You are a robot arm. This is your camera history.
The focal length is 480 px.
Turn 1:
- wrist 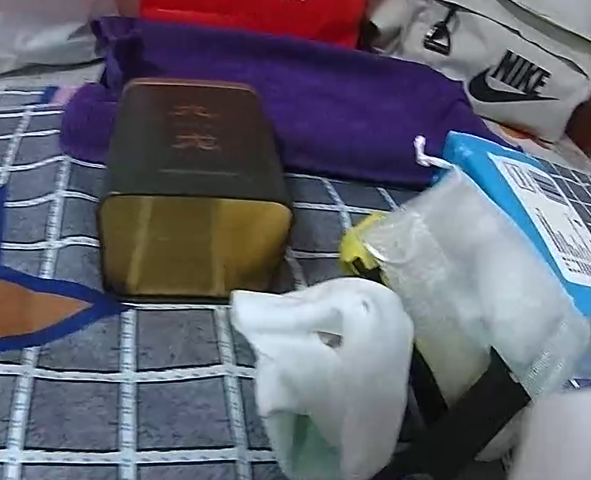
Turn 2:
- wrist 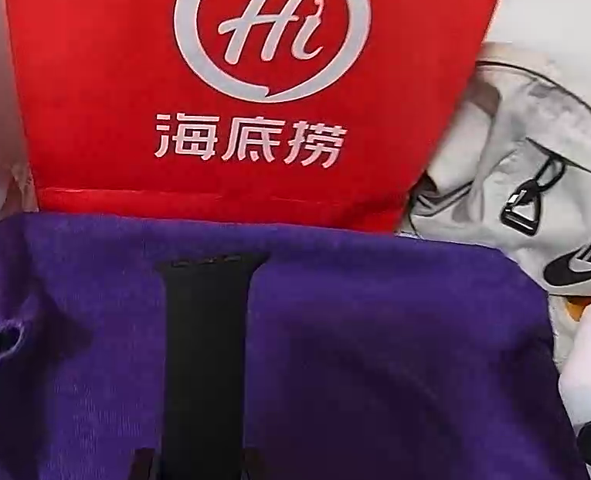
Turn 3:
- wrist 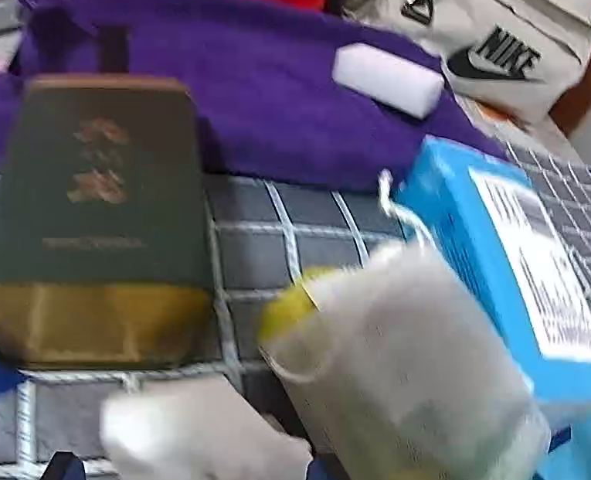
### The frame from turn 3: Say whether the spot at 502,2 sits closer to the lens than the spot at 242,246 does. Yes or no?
no

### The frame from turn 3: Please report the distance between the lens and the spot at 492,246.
Around 22 cm.

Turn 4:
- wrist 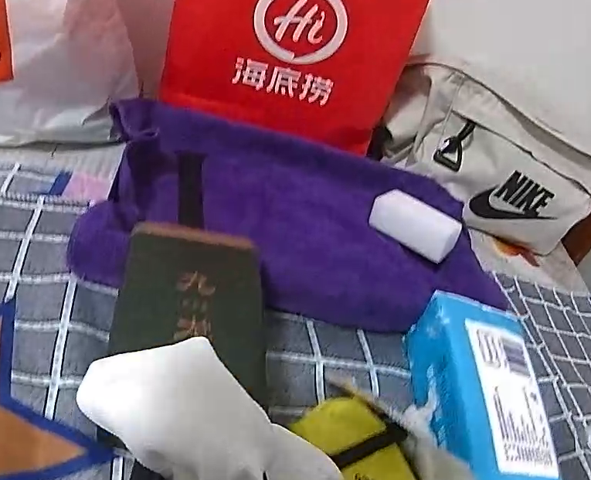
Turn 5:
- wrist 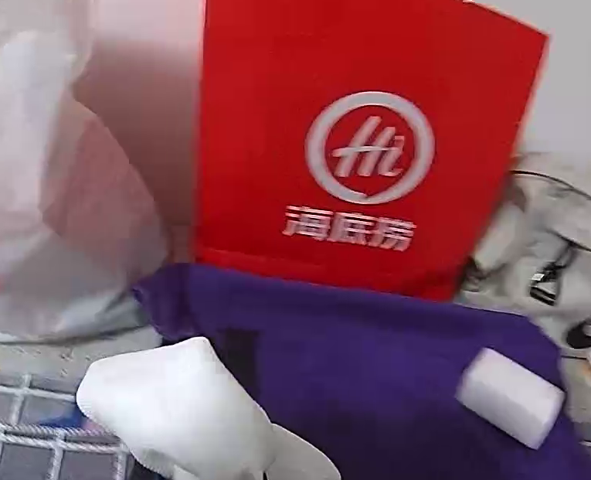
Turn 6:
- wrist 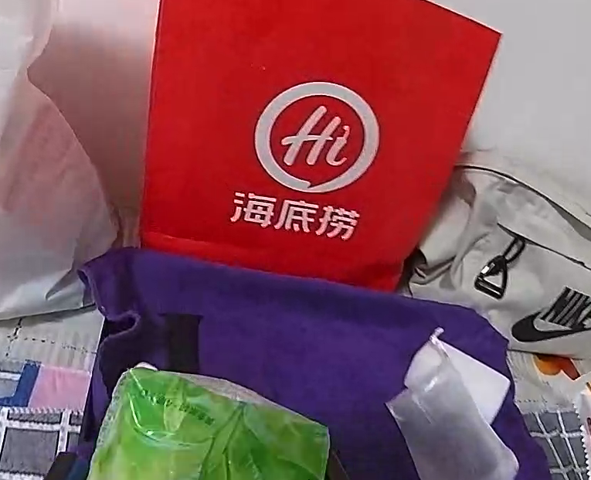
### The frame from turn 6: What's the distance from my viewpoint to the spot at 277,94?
Depth: 30 cm.

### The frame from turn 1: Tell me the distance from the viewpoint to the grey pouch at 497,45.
Depth: 49 cm.

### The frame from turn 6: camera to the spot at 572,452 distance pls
38 cm.

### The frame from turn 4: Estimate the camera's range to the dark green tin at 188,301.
It's 24 cm away.

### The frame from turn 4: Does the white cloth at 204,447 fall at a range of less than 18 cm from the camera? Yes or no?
yes

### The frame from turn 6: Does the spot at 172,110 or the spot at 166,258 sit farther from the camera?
That's the spot at 166,258.

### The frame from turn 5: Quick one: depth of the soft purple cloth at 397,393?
That's 35 cm.

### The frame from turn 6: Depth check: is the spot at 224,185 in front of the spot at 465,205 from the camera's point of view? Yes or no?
yes

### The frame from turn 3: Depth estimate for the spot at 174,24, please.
The spot at 174,24 sits about 37 cm away.

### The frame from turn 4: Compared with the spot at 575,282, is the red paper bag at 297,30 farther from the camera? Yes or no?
no

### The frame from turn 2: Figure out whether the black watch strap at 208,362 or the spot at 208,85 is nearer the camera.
The black watch strap at 208,362 is in front.

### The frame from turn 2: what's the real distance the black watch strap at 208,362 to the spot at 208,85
14 cm or so.

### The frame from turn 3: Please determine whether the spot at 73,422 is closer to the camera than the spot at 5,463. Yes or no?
no

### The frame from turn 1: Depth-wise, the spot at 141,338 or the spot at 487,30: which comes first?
Looks like the spot at 141,338.

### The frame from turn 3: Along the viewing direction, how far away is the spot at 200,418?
About 13 cm.

